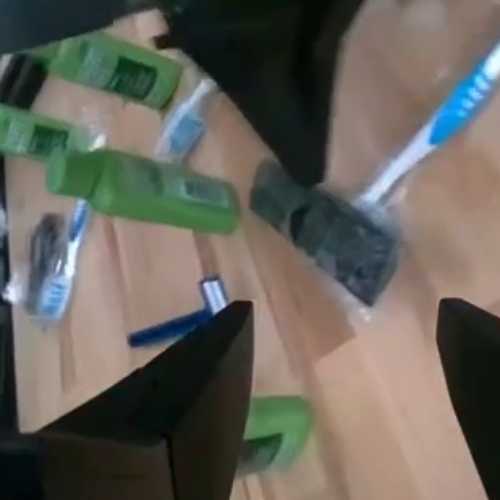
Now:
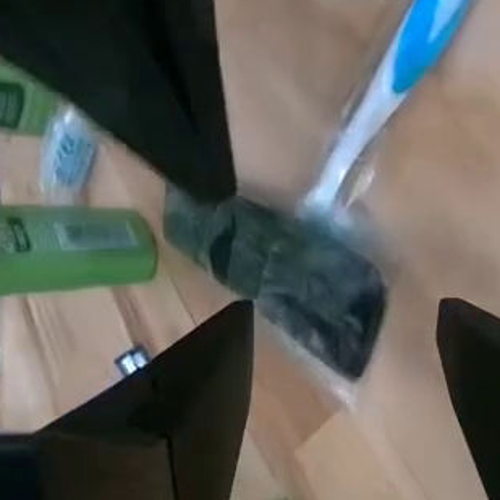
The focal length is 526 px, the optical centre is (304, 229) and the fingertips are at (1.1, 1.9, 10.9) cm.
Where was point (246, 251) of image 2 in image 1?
[314, 221]
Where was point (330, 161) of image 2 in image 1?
[381, 177]
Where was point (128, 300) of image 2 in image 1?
[207, 245]
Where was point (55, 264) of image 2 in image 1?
[175, 207]
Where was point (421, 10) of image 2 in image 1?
[456, 96]
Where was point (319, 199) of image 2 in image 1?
[368, 199]
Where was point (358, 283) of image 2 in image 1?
[383, 253]
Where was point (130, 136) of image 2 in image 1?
[262, 128]
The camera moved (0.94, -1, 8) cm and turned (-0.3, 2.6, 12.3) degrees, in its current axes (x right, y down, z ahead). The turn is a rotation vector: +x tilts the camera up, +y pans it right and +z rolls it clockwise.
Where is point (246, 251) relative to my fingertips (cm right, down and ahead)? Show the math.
Match in image 1: (314, 221)
Lens distortion: small
With the camera's turn undone = (314, 221) rotated by (0.3, -2.6, -12.3) degrees = (288, 219)
Shift in x = 288 − 246 = 42 px
Pixels from centre = 288 − 304 = -16 px
Depth = (focal length × move right − pixels from centre × move ahead) / shift = (526 × 0.94 − (-16) × 8) / 42 = (494.44 − (-128)) / 42 = 622.44 / 42 = 14.8 cm
Right of the camera = (x − centre x) × depth / focal length = (246 − 304) × 14.8 / 526 = -1.6 cm
Down from the camera = (y − centre y) × depth / focal length = (251 − 229) × 14.8 / 526 = 0.6 cm
Offset = (right, down, depth) − fingertips = (-1.6, 0.6, 14.8) − (1.1, 1.9, 10.9) = (-2.7, -1.3, 3.9) cm
Would the fingertips close on that exact spot? no
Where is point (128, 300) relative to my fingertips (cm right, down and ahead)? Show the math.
Match in image 1: (207, 245)
Lens distortion: small
With the camera's turn undone = (207, 245) rotated by (0.3, -2.6, -12.3) degrees = (188, 265)
Shift in x = 188 − 128 = 60 px
Pixels from centre = 188 − 304 = -116 px
Depth = (focal length × move right − pixels from centre × move ahead) / shift = (526 × 0.94 − (-116) × 8) / 60 = (494.44 − (-928)) / 60 = 1422.44 / 60 = 23.7 cm
Right of the camera = (x − centre x) × depth / focal length = (128 − 304) × 23.7 / 526 = -7.9 cm
Down from the camera = (y − centre y) × depth / focal length = (300 − 229) × 23.7 / 526 = 3.2 cm
Offset = (right, down, depth) − fingertips = (-7.9, 3.2, 23.7) − (1.1, 1.9, 10.9) = (-9.0, 1.3, 12.8) cm
Would the fingertips close on that exact spot? no
